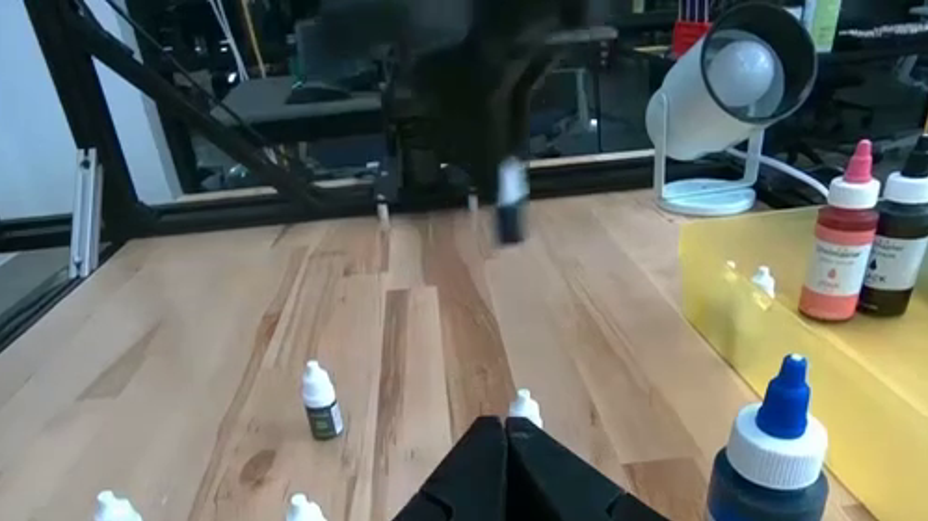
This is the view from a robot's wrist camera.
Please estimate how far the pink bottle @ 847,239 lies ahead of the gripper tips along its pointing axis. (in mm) Approx. 289 mm.
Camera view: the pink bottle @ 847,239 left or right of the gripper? Right.
